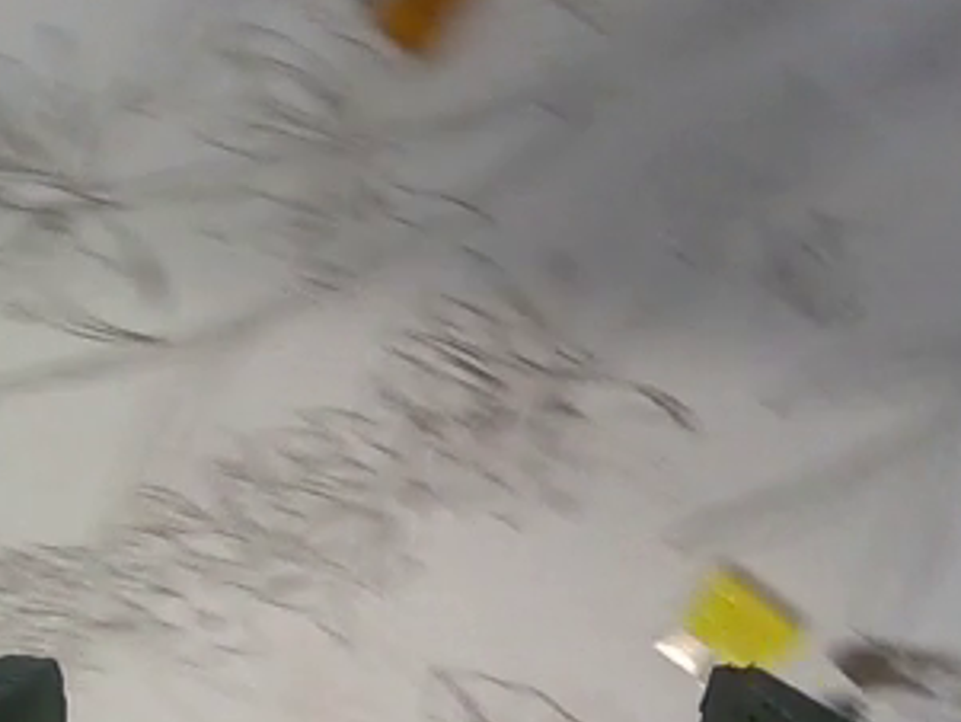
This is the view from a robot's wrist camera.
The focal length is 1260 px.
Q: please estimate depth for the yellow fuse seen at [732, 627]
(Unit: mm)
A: About 226 mm.
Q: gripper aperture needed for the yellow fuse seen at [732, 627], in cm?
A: About 1.9 cm, judging by the image.
